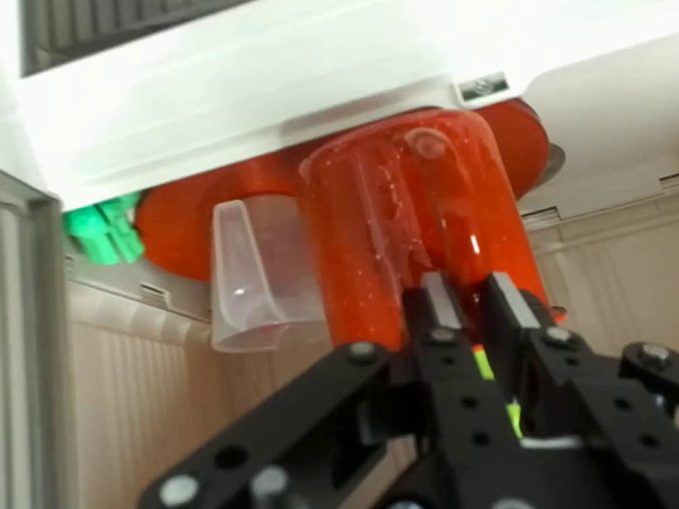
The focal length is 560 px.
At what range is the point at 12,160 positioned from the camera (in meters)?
0.253

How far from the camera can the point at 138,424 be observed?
13.26 inches

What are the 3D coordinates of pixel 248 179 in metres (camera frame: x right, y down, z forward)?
(-0.051, -0.042, 0.319)

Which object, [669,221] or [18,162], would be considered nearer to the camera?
[18,162]

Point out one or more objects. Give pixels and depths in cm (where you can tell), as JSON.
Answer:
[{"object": "red round plate", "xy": [176, 228], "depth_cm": 32.8}, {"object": "clear plastic cup", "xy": [264, 280]}]

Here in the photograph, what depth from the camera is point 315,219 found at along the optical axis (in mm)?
184

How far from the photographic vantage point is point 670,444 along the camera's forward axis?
8.7 cm

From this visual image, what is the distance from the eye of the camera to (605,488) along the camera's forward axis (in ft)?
0.283

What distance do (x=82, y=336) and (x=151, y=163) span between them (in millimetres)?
122

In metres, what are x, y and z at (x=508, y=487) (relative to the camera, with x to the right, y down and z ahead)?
(0.023, 0.032, 0.075)

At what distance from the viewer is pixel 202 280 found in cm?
40.2

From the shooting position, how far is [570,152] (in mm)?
396

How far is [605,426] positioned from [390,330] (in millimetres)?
77

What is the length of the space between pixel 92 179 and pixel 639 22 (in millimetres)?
229

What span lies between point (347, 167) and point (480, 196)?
0.139 feet

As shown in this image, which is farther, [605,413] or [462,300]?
[462,300]

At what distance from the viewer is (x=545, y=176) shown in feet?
1.371

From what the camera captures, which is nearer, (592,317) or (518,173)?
(518,173)
